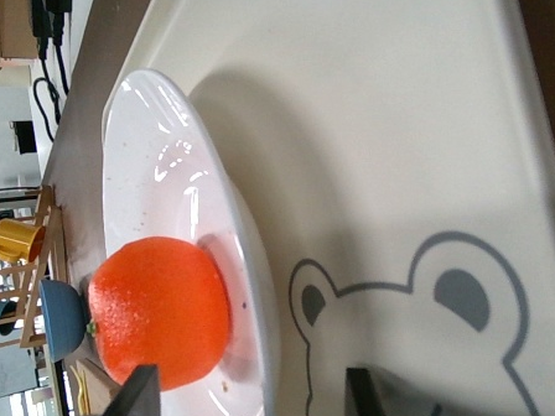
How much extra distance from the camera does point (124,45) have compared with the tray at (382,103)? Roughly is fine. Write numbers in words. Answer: twenty-three centimetres
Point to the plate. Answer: (152,165)
